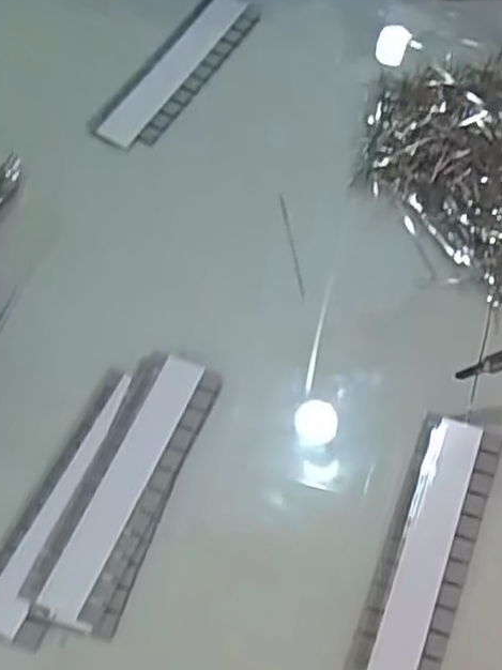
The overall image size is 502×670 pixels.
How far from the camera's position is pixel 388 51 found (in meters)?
0.464

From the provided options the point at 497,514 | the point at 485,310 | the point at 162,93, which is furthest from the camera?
the point at 162,93

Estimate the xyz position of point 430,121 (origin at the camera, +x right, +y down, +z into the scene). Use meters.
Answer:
(0.104, -0.123, 0.445)

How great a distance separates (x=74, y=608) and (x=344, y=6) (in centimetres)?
38.0

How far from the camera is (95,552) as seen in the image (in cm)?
37.1

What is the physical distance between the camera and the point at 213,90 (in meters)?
0.477

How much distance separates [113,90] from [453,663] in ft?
1.199

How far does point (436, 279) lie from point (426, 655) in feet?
0.605

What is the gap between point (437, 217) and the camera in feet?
1.381

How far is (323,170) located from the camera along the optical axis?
0.447 m

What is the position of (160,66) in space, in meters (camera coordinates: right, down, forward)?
(-0.054, -0.162, 0.483)

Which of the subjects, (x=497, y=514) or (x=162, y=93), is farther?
(x=162, y=93)

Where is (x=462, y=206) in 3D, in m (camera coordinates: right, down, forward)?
(0.116, -0.071, 0.421)

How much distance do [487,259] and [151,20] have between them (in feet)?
0.859

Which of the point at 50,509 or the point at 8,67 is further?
the point at 8,67

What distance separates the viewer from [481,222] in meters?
0.418

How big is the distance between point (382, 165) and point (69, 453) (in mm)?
225

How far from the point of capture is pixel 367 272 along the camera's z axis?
1.381ft

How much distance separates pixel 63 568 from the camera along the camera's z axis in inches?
14.55

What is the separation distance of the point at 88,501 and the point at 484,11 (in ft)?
1.223

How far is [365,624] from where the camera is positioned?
1.140ft

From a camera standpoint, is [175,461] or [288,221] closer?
[175,461]

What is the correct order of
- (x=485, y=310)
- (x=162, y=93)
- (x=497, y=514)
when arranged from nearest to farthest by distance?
(x=497, y=514), (x=485, y=310), (x=162, y=93)
